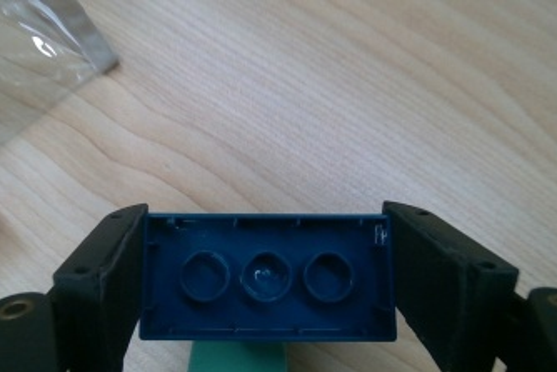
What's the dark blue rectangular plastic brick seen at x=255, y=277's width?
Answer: 2.6 centimeters
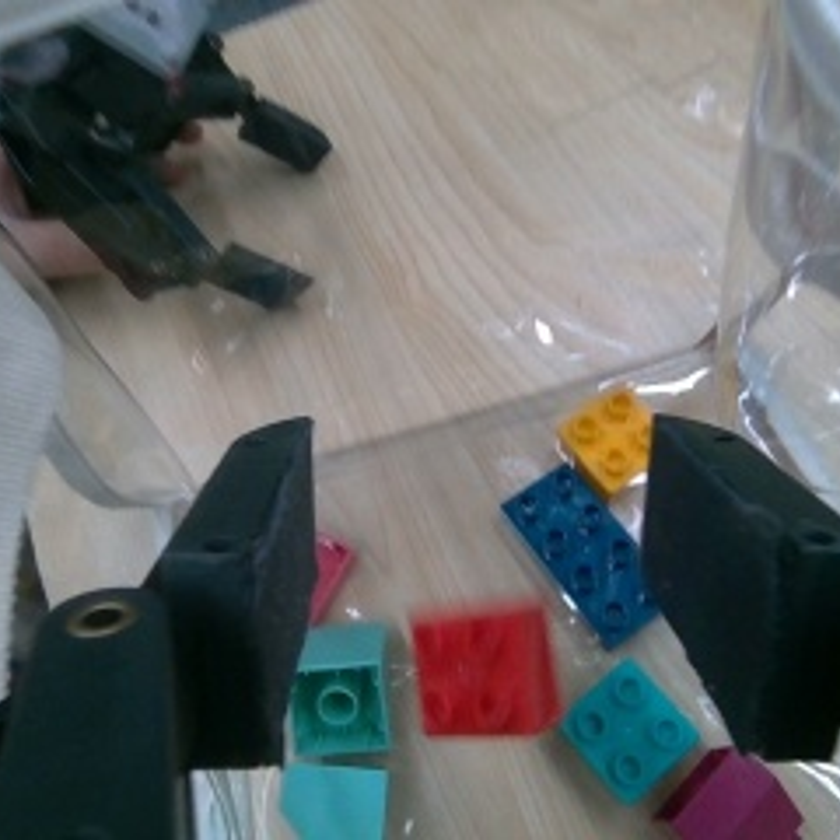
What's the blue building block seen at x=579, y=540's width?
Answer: 3.1 centimeters
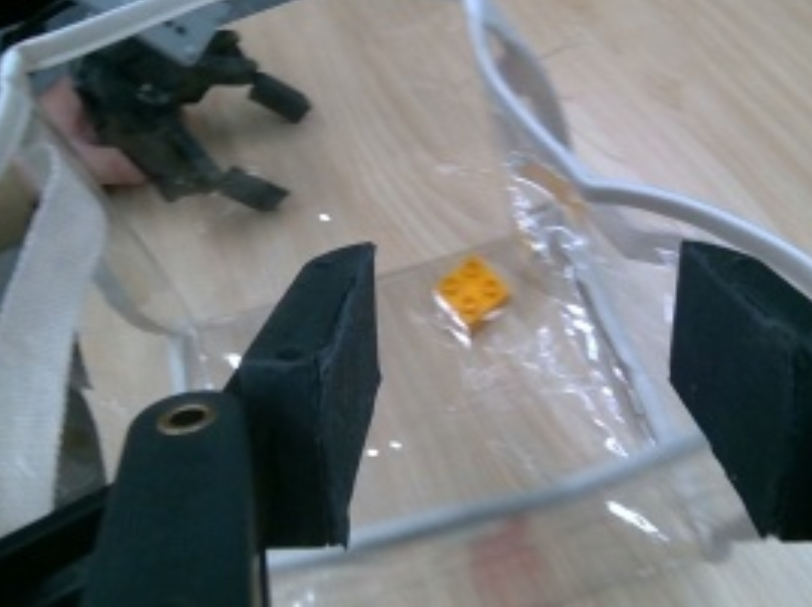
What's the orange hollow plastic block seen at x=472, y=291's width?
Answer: 3.3 centimeters
